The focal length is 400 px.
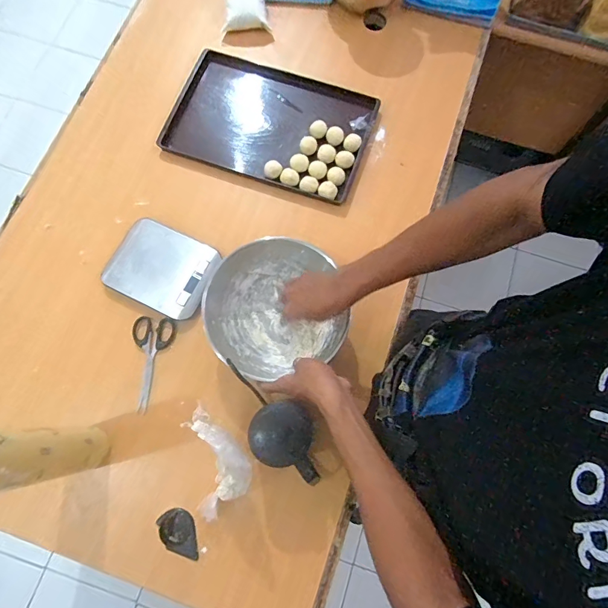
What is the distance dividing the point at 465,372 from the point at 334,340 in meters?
0.26

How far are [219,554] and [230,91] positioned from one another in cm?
80.8

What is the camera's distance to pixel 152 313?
0.67m

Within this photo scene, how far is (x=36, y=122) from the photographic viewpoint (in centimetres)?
159.7

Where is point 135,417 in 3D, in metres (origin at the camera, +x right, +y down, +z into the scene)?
(-0.266, 0.180, 0.631)

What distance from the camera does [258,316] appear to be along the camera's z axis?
0.68 metres

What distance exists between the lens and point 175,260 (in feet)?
2.27

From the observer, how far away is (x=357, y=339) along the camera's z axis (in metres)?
0.68

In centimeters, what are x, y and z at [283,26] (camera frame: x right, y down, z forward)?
(-4.2, -56.3, 81.2)

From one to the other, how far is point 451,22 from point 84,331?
3.090 feet

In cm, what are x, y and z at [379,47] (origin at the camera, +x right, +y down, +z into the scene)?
(15.8, -53.5, 83.3)

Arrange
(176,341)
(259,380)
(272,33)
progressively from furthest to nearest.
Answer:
(272,33)
(176,341)
(259,380)

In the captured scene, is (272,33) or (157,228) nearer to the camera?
(157,228)

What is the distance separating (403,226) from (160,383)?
499mm

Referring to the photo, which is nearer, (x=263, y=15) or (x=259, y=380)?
(x=259, y=380)

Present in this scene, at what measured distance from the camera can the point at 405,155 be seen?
0.76 meters

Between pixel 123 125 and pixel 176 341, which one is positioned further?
pixel 123 125

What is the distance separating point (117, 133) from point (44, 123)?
114.3 centimetres

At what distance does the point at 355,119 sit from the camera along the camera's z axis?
2.511 ft

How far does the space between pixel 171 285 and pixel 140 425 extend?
232 mm

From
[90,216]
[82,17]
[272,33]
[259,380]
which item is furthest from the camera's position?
[82,17]

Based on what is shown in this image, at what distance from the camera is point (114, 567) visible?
57.2cm

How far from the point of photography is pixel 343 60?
2.688 ft
